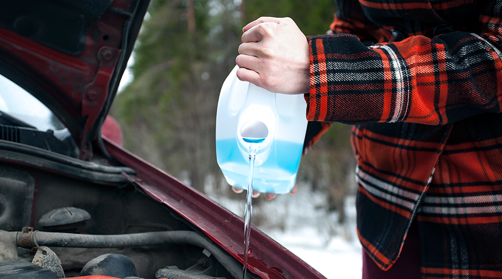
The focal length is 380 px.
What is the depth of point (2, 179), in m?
0.528
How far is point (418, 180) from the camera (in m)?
0.481
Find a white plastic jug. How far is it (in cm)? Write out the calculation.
Location: (261, 133)
Edge pixels: (236, 66), (278, 193)
Span in the image = √((278 − 236)² + (193 − 66)²) = 134 px
Real span ≈ 19.5 cm
Depth = focal length × real span / span in the image = 380 × 19.5 / 134 = 55.3 cm
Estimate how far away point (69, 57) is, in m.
0.564
